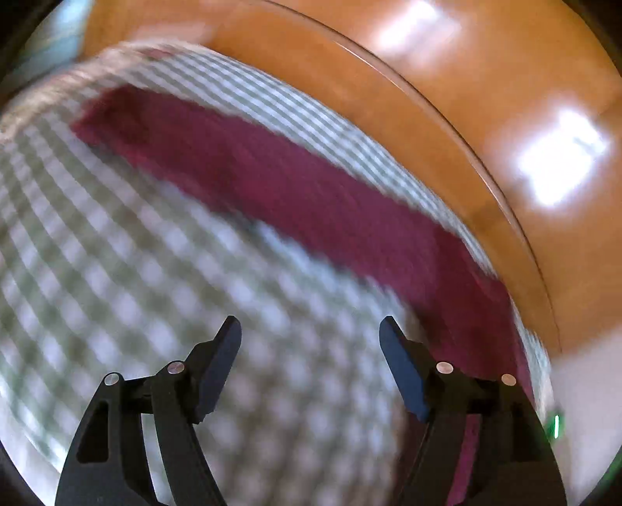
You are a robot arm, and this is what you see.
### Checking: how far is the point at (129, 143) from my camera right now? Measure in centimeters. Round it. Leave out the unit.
14

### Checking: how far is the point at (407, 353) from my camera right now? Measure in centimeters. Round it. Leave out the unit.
8

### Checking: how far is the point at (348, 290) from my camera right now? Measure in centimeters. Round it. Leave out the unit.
20

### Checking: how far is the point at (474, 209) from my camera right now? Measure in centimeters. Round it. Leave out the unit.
47

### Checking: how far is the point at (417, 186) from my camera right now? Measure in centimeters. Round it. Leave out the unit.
39

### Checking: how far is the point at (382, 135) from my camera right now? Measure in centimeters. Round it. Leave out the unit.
42

